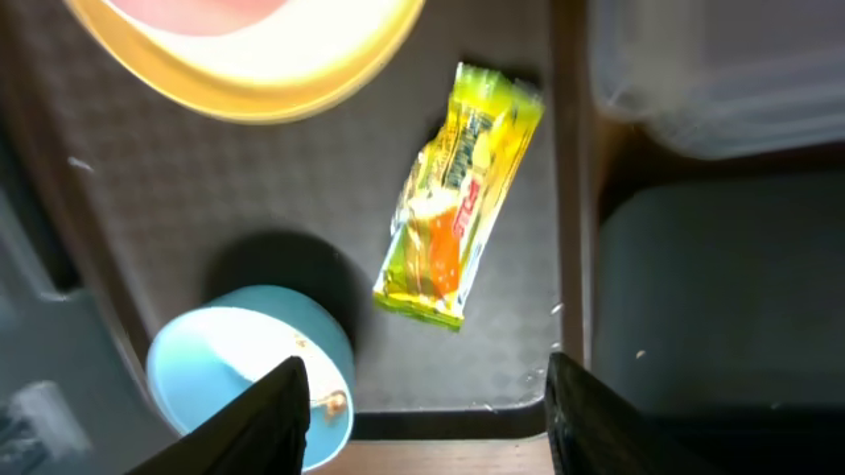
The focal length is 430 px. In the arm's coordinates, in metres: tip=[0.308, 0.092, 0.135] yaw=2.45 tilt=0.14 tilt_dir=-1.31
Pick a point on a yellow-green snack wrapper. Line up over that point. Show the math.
Yellow-green snack wrapper: pixel (456, 231)
Where the gripper would land: (450, 216)
Offset right in the picture ≈ 0.003 m
Offset up in the picture ≈ -0.009 m
Picture right, in the arm's axes = (cos(yaw), sin(yaw)) = (cos(2.45), sin(2.45)) = (-0.770, 0.638)
Picture up, in the arm's axes = (-sin(yaw), cos(yaw)) = (-0.638, -0.770)
Move = offset right × picture right + offset up × picture up = 0.003 × (-0.770, 0.638) + (-0.009) × (-0.638, -0.770) = (0.003, 0.009) m
Target = tip + move = (0.308, 0.092) + (0.003, 0.009) = (0.311, 0.101) m
Length of the move = √(0.003² + 0.009²) = 0.009 m
Already lined up (within 0.02 m)? 0.009 < 0.02, so yes
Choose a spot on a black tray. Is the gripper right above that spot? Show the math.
Black tray: pixel (721, 302)
Where the gripper would land: (450, 216)
Offset right in the picture ≈ 0.146 m
Offset up in the picture ≈ -0.046 m
Picture right, in the arm's axes = (cos(yaw), sin(yaw)) = (cos(2.45), sin(2.45)) = (-0.770, 0.638)
Picture up, in the arm's axes = (-sin(yaw), cos(yaw)) = (-0.638, -0.770)
Move = offset right × picture right + offset up × picture up = 0.146 × (-0.770, 0.638) + (-0.046) × (-0.638, -0.770) = (-0.083, 0.129) m
Target = tip + move = (0.308, 0.092) + (-0.083, 0.129) = (0.225, 0.221) m
Length of the move = √((-0.083)² + 0.129²) = 0.153 m
Lined up (within 0.02 m)? 0.153 ≥ 0.02, so no
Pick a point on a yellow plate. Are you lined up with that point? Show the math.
Yellow plate: pixel (252, 65)
Where the gripper would land: (450, 216)
Offset right in the picture ≈ -0.099 m
Offset up in the picture ≈ 0.073 m
Picture right, in the arm's axes = (cos(yaw), sin(yaw)) = (cos(2.45), sin(2.45)) = (-0.770, 0.638)
Picture up, in the arm's axes = (-sin(yaw), cos(yaw)) = (-0.638, -0.770)
Move = offset right × picture right + offset up × picture up = -0.099 × (-0.770, 0.638) + 0.073 × (-0.638, -0.770) = (0.030, -0.119) m
Target = tip + move = (0.308, 0.092) + (0.030, -0.119) = (0.338, -0.027) m
Length of the move = √(0.030² + (-0.119)²) = 0.123 m
Lined up (within 0.02 m)? 0.123 ≥ 0.02, so no
